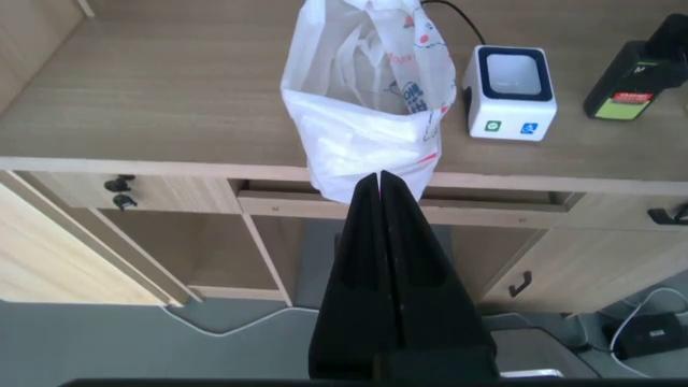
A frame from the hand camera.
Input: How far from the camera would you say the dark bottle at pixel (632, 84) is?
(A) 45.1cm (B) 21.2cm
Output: (A) 45.1cm
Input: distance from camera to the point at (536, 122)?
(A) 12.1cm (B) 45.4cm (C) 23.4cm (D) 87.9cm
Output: (B) 45.4cm
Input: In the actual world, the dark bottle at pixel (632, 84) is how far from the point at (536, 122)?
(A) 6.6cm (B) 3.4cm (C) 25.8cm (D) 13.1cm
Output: (D) 13.1cm
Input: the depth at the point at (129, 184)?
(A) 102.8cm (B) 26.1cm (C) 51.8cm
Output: (C) 51.8cm
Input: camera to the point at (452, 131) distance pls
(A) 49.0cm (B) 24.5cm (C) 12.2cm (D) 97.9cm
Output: (A) 49.0cm
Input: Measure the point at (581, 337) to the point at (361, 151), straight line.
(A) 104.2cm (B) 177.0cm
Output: (A) 104.2cm
